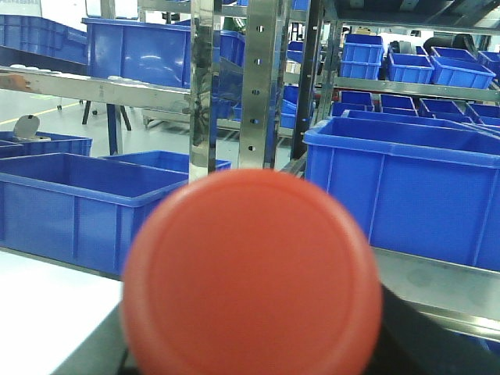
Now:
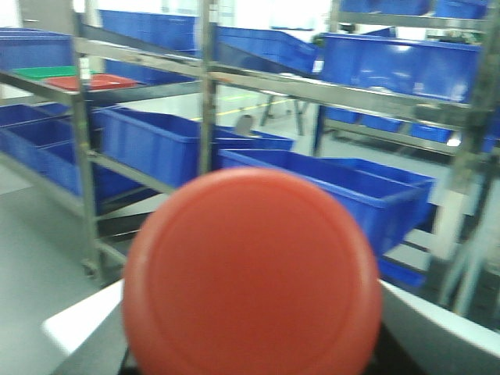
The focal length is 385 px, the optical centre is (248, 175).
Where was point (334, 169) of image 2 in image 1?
[118, 168]
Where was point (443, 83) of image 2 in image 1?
hidden
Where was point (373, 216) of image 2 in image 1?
[131, 217]
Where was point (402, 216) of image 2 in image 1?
hidden
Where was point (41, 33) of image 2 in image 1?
out of view
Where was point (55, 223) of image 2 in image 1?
out of view
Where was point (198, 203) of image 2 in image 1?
moved
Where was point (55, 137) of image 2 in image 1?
out of view
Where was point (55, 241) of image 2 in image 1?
out of view
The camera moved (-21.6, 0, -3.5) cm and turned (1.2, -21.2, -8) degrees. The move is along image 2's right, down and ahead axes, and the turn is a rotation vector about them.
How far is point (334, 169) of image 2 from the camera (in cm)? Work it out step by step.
Same point in image 1: (118, 168)
Lens distortion: small
With the camera's turn undone = (118, 168) rotated by (-1.2, 21.2, 8) degrees = (266, 169)
Shift in x = 266 - 334 = -68 px
Pixels from centre = 266 - 248 = 18 px
Depth = (focal length · move right - pixels from centre · move ahead) / shift = (385 · (-21.6) - 18 · (-3.5)) / (-68) = (-8316 - (-63)) / (-68) = -8253 / (-68) = 121.4 cm
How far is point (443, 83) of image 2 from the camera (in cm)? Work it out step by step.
Same point in image 1: hidden, so can't triangulate
Depth ≈ 105.8 cm
